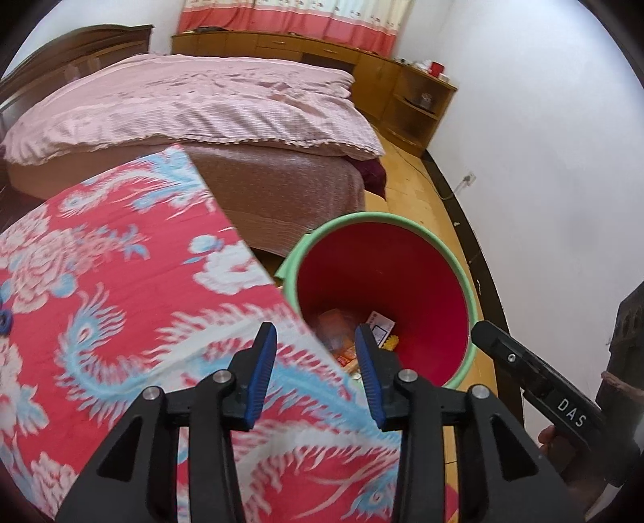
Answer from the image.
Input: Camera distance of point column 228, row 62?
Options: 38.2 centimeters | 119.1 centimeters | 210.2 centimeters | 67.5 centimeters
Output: 119.1 centimeters
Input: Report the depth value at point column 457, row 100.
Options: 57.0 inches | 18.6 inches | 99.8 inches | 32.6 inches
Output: 57.0 inches
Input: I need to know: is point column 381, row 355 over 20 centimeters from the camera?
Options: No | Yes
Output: No
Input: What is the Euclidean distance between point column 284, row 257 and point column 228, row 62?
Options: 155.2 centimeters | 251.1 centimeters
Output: 155.2 centimeters
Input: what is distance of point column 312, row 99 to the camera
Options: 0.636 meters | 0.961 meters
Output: 0.636 meters
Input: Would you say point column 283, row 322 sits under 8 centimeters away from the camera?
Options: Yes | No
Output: No
